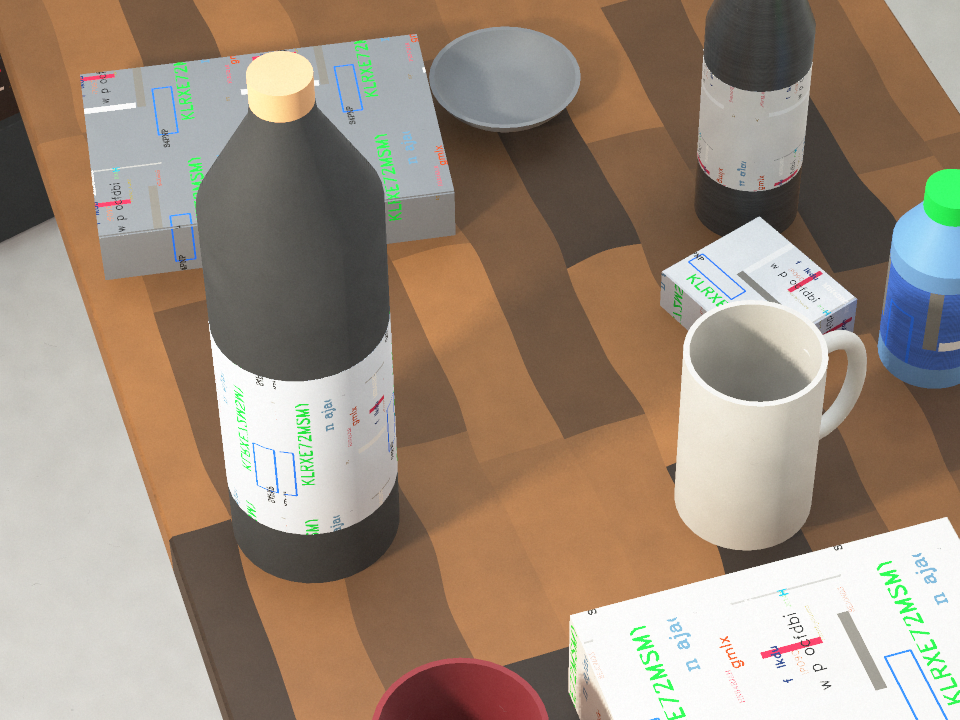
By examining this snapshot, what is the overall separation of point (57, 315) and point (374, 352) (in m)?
1.39

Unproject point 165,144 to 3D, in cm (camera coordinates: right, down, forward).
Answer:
(-18.1, -12.4, 164.7)

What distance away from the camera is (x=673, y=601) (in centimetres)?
138.3

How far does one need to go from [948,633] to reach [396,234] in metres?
0.43

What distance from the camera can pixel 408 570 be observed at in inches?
58.19

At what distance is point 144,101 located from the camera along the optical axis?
1.67 meters

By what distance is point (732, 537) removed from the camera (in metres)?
1.48

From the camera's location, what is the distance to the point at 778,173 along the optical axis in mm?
1602

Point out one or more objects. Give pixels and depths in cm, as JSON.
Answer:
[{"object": "bottle", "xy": [300, 333], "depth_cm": 133.4}]

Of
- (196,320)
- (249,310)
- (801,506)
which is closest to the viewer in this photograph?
(249,310)

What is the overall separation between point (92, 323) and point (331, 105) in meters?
0.19

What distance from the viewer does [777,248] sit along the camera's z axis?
5.227 feet

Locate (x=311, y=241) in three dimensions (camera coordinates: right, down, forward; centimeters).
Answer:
(-7.7, -5.4, 129.9)

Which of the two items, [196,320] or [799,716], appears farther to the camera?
[196,320]

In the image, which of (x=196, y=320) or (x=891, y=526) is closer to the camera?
(x=891, y=526)

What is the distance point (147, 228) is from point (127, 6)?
0.24m

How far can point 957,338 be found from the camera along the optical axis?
60.30 inches

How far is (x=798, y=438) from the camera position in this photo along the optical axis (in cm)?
143.0
